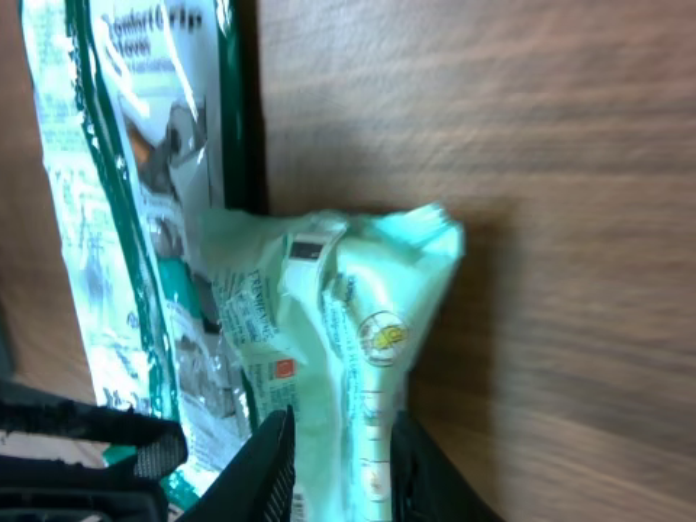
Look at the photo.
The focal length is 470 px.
Any idea how far pixel x=32, y=150 is from pixel x=151, y=161, in cm? Just the number. -> 14.0
Any idea how far pixel x=619, y=35 is from pixel x=529, y=297, in cm? Just the number. -> 6.0
Any idea how far pixel x=266, y=144 is from pixel x=116, y=84, in cm? Just the number. -> 6.4
From the camera, how far is pixel x=619, y=35, in cm? Just the number. -> 9.2
Of the two, pixel x=266, y=144 and pixel x=32, y=150, which is closest to the camera? -> pixel x=266, y=144
